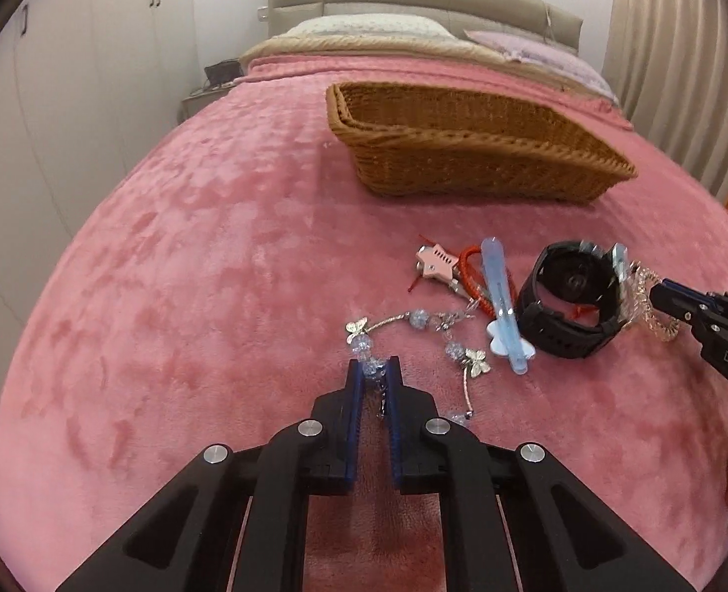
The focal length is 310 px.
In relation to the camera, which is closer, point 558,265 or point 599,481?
point 599,481

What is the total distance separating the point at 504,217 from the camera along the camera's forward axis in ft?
0.69

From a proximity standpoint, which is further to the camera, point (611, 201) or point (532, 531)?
point (611, 201)

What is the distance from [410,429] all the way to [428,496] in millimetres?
43

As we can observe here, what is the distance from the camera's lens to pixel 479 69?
853 mm

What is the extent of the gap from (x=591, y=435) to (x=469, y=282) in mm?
103

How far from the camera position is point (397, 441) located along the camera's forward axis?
0.240ft

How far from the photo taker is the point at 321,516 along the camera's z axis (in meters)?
0.09

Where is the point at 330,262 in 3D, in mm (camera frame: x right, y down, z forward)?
(-19, -19, 172)

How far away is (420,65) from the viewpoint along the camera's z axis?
0.80 m

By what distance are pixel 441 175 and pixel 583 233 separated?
0.438 ft

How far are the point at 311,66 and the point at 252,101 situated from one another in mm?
434

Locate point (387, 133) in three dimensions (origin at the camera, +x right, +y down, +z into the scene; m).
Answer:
(0.013, -0.096, 0.163)

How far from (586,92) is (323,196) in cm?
153.3

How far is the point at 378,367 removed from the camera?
0.426ft

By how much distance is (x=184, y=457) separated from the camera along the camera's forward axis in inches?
3.87

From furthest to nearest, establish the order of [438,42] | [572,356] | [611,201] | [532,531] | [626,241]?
[438,42] > [611,201] > [626,241] > [572,356] > [532,531]

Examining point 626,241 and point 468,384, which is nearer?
point 468,384

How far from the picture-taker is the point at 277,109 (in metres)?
0.41

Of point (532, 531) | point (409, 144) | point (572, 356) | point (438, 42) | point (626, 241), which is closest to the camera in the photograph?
point (532, 531)

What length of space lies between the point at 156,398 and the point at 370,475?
103mm

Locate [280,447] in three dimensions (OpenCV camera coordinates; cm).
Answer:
(-2.1, 3.7, 6.6)

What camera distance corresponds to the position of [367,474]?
3.95 inches
